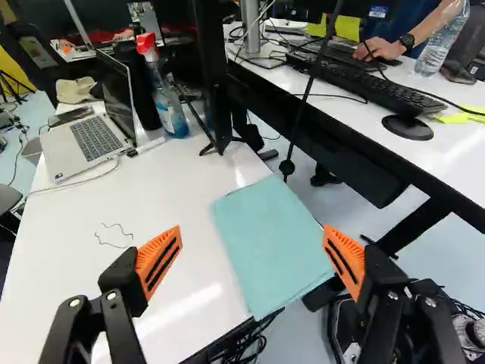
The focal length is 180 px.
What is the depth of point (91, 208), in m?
0.411
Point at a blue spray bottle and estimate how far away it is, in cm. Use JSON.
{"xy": [169, 101], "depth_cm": 52.5}
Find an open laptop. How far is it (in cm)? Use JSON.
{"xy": [89, 141], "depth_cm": 56.7}
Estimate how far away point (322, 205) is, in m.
1.365
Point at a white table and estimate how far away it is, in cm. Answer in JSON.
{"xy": [178, 205], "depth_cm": 42.0}
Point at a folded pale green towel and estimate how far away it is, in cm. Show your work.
Location: (272, 244)
Endpoints: (247, 186), (296, 297)
Size in the image = sqrt((296 - 247)^2 + (297 - 186)^2) = 121 px
Physical size: about 24.5 cm
Distance = focal length * physical size / size in the image = 180 * 24.5 / 121 = 36.4 cm
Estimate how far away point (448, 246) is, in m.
1.151
